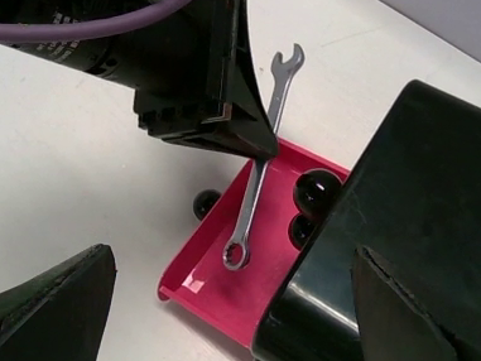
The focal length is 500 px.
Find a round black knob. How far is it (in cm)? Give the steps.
Location: (318, 188)
Edge pixels: (302, 213), (327, 171)
Span in the image = √((327 - 302)² + (213 - 171)²) = 49 px
Physical span ≈ 2.9 cm
Distance = focal length · physical span / span in the image = 500 · 2.9 / 49 = 29.6 cm
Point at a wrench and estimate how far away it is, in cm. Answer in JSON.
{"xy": [236, 251], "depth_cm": 40.1}
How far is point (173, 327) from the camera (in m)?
0.413
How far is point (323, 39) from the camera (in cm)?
54.8
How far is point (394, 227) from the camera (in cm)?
25.3
